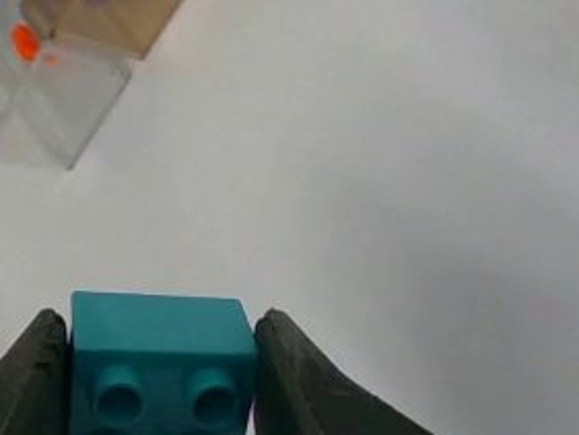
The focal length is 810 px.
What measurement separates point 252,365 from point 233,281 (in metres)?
0.25

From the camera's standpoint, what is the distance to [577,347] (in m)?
0.30

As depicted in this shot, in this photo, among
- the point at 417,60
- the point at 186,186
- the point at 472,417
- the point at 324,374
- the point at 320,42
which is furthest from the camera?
the point at 186,186

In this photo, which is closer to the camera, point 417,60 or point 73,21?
point 417,60

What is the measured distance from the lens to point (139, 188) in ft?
1.41

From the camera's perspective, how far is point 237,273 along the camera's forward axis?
386mm

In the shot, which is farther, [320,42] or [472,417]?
[320,42]

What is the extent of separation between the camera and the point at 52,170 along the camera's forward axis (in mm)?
474

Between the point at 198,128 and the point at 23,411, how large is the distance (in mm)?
326

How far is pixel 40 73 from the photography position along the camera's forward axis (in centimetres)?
39.8

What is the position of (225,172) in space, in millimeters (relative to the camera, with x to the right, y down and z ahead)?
(-32, -22, 397)

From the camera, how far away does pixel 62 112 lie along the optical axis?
0.43 metres

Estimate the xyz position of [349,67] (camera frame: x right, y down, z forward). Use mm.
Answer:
(25, -66, 362)

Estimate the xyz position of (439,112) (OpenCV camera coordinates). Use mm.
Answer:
(59, -42, 336)

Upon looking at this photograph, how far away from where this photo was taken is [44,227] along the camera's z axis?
474mm

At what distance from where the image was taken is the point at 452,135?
13.08 inches

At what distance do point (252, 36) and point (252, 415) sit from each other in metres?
0.29

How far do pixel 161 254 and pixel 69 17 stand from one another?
128mm

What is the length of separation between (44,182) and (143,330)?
36.9 centimetres

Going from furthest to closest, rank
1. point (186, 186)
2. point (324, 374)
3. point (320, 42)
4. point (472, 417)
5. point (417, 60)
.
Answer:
point (186, 186) > point (320, 42) > point (417, 60) > point (472, 417) > point (324, 374)

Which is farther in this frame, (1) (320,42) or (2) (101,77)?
(2) (101,77)

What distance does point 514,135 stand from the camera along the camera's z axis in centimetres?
31.8

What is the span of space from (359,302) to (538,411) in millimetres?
81
